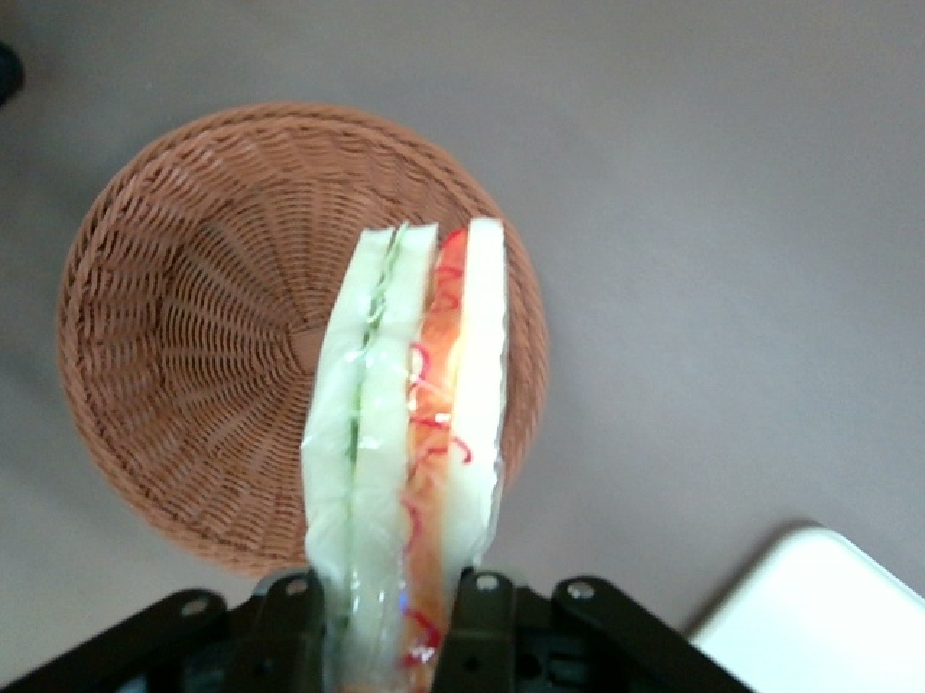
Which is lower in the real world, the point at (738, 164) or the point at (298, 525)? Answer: The point at (738, 164).
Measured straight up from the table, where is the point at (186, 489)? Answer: Roughly 3.2 centimeters.
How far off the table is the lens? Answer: Roughly 38.5 centimeters.
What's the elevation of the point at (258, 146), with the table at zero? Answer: Roughly 4.1 centimeters.
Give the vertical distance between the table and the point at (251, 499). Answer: Roughly 1.8 centimeters.
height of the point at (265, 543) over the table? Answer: Roughly 4.1 centimeters.
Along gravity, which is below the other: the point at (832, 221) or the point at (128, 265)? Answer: The point at (832, 221).
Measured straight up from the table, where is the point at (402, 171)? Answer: Roughly 4.2 centimeters.
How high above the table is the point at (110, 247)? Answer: Roughly 4.9 centimeters.
